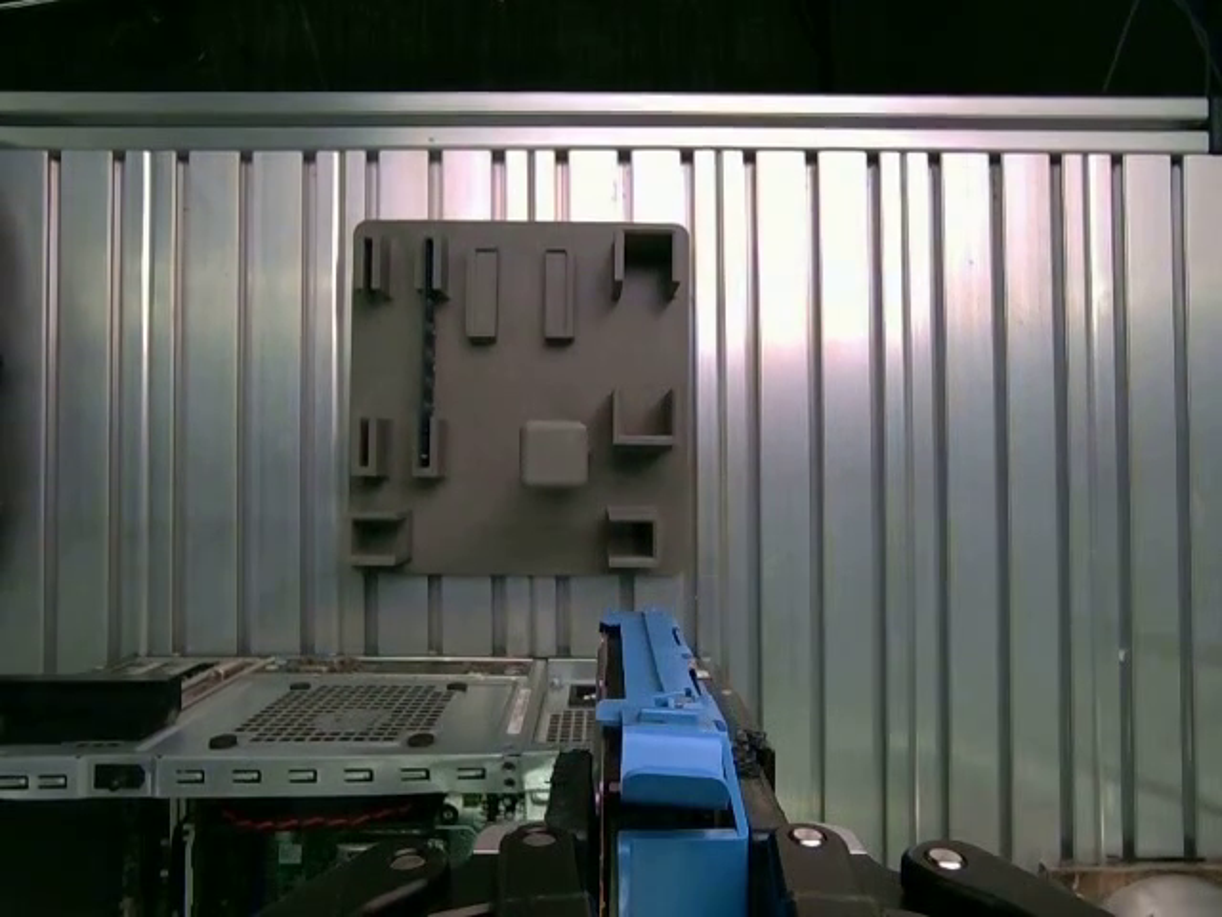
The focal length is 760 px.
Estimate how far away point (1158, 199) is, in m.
0.483
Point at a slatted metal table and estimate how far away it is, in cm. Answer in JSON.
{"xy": [917, 478], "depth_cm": 47.4}
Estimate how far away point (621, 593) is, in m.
0.467
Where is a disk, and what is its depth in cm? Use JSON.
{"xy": [659, 715], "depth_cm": 13.6}
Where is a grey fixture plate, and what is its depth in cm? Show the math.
Position in the image: (508, 365)
Edge pixels: (521, 222), (521, 574)
Apparent span = 574 - 222 = 352 px
Real span ~ 21.4 cm
Distance = focal length * real span / apparent span = 760 * 21.4 / 352 = 46.2 cm
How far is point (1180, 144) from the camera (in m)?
0.484
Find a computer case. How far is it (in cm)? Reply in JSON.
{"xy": [344, 715], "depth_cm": 34.4}
